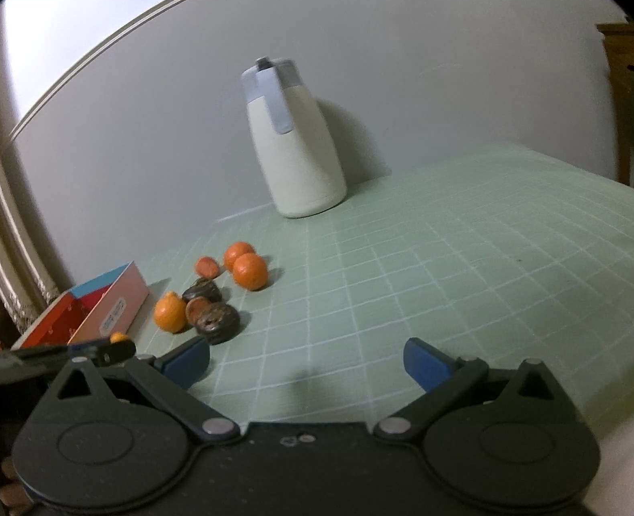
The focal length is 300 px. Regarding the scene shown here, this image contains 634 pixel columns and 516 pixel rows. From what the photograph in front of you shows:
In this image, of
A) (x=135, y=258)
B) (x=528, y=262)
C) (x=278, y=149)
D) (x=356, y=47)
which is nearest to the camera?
(x=528, y=262)

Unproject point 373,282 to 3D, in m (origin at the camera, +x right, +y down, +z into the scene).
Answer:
(0.051, 0.022, 0.266)

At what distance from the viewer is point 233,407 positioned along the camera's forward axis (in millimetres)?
178

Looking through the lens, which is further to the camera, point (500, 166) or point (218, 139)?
point (218, 139)

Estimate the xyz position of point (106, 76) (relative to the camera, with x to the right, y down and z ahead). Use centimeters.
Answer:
(-48.1, -42.8, 47.1)

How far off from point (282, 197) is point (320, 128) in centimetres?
12.7

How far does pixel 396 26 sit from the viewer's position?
451 mm

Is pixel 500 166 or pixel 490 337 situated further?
pixel 500 166

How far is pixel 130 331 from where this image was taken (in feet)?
1.063

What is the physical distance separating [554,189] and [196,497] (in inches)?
18.01

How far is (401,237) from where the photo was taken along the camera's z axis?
0.327 metres

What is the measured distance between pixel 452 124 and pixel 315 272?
1.515 feet

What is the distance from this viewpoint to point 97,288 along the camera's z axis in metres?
0.390

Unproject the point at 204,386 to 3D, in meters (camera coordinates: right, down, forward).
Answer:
(-0.086, 0.098, 0.204)

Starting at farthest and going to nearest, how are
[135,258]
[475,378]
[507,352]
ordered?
[135,258]
[507,352]
[475,378]

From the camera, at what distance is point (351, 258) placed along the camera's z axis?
319 mm

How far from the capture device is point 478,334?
0.556 feet

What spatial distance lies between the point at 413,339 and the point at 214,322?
17.9 centimetres

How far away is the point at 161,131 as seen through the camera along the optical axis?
540mm

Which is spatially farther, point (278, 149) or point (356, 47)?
point (356, 47)

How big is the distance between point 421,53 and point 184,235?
2.123 ft

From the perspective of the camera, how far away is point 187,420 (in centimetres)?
5.5

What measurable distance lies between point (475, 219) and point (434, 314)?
0.538 ft
